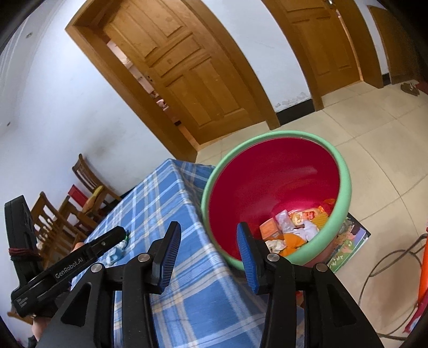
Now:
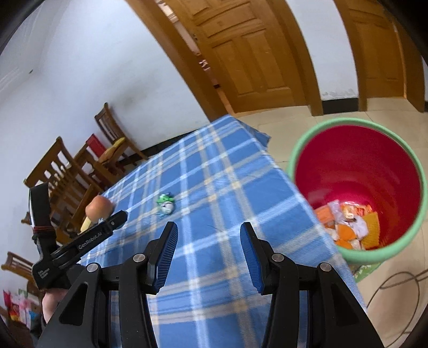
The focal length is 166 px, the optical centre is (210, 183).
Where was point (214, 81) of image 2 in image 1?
[174, 118]
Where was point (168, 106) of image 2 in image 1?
[135, 151]
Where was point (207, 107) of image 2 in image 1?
[171, 146]
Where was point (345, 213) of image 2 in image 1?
[293, 221]
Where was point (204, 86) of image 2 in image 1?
[164, 126]
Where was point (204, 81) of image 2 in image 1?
[163, 122]
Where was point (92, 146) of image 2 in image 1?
[75, 196]
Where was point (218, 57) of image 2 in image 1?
[173, 94]
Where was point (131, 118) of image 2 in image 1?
[105, 166]
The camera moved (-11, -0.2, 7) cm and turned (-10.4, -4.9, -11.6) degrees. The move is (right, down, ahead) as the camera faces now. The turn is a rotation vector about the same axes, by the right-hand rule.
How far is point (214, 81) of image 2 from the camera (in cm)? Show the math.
Same point in image 1: (174, 118)
Lens distortion: too large to triangulate
Estimated depth: about 153.4 cm
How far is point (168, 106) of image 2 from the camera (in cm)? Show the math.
Same point in image 1: (135, 151)
Lens distortion: too large to triangulate
Estimated depth: about 140.6 cm
